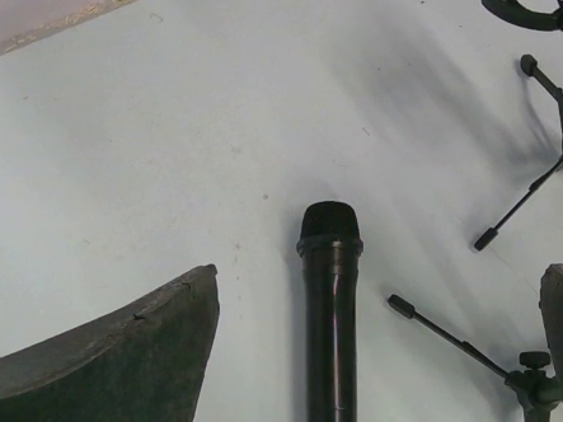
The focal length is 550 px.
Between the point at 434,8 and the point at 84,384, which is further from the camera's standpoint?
the point at 434,8

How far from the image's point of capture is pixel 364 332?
0.414 meters

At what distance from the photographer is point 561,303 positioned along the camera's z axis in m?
0.121

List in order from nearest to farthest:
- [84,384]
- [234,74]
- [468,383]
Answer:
[84,384] → [468,383] → [234,74]

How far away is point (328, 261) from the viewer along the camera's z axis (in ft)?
1.301

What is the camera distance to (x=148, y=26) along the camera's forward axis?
1.806 ft

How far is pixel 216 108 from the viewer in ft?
1.660

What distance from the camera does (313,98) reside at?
0.499 metres

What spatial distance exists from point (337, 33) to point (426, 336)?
296 mm

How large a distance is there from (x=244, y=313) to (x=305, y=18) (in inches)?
11.38

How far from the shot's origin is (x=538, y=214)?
431 mm

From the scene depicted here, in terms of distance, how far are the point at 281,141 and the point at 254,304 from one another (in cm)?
14.4

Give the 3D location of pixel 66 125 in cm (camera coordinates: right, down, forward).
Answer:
(-18.2, -7.5, 51.6)

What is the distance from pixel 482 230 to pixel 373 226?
91 millimetres

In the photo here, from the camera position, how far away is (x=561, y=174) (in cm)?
44.1

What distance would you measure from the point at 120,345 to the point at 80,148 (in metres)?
0.436

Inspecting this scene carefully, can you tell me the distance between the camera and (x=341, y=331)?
1.255 feet

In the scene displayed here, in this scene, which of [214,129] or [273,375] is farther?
[214,129]

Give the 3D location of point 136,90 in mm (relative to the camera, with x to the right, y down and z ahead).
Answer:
(-126, -108, 522)

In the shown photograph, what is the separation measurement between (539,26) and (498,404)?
0.873 ft

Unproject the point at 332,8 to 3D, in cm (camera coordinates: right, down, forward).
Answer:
(5.1, -19.9, 53.7)

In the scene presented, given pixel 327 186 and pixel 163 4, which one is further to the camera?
pixel 163 4

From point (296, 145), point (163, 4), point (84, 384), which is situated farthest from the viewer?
point (163, 4)
